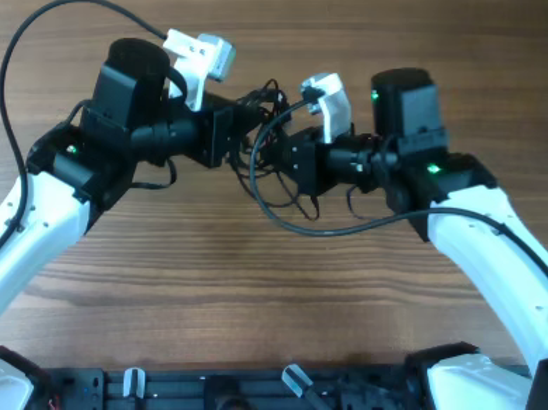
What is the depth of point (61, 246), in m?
0.535
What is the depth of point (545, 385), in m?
0.420
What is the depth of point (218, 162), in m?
0.652
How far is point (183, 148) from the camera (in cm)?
65.3
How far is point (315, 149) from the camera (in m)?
0.694
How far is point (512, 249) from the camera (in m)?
0.507
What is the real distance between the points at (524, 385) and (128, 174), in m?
0.394
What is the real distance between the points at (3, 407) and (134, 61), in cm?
36.4
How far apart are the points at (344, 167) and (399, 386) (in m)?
0.259
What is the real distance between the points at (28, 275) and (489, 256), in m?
0.366
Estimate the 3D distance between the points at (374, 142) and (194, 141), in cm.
19.7
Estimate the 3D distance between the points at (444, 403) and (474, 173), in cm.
24.3
